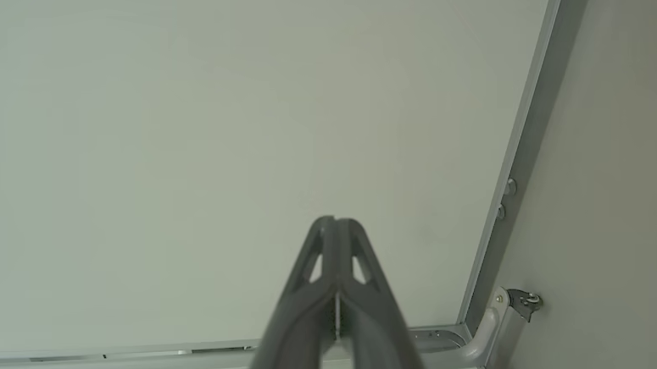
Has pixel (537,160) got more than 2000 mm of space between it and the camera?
No
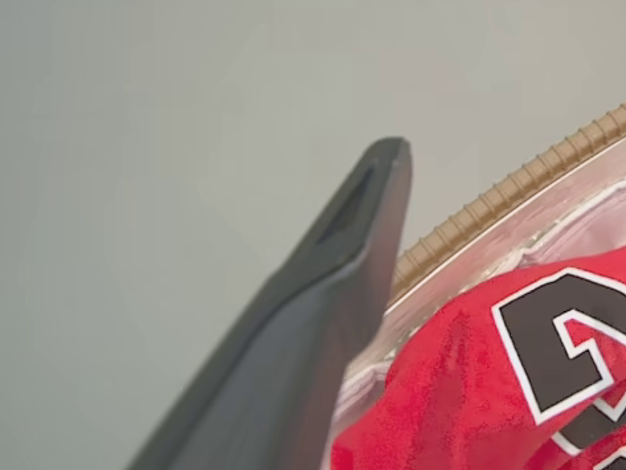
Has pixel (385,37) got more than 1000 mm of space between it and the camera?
No
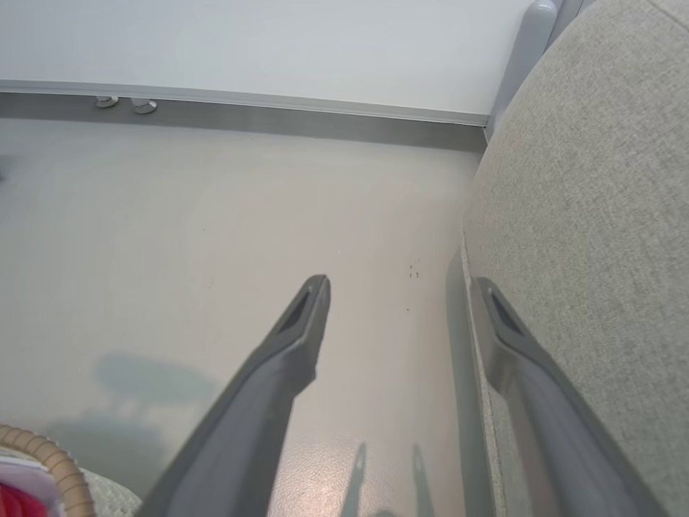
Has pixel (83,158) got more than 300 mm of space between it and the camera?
Yes
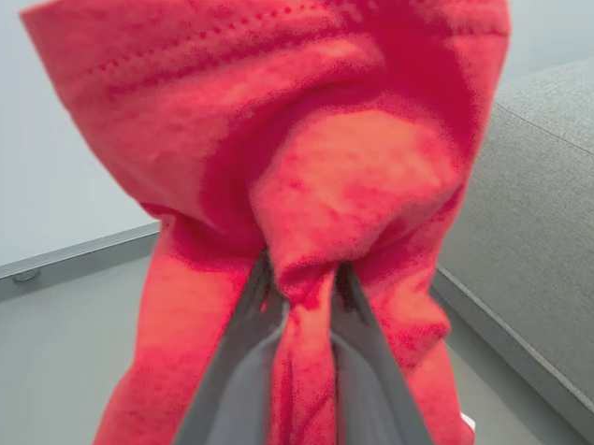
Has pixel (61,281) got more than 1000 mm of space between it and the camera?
No
